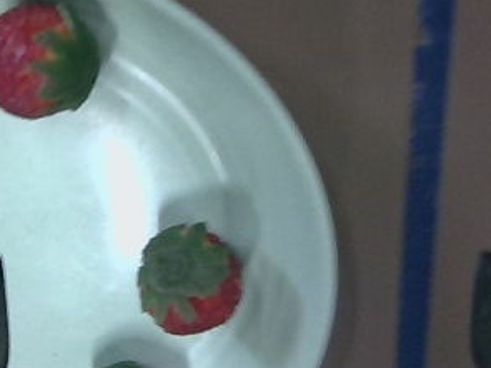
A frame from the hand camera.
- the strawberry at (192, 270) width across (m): 0.031
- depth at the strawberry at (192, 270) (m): 0.223
